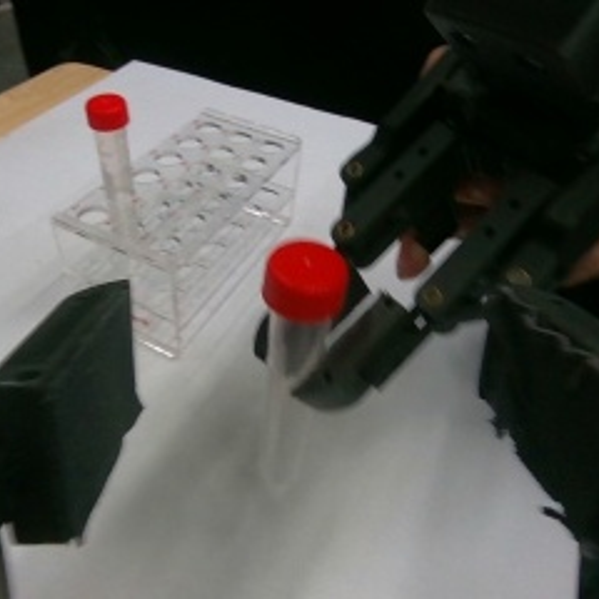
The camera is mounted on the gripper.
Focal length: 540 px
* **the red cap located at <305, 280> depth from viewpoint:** 13.2 cm
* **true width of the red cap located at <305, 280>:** 2.0 cm
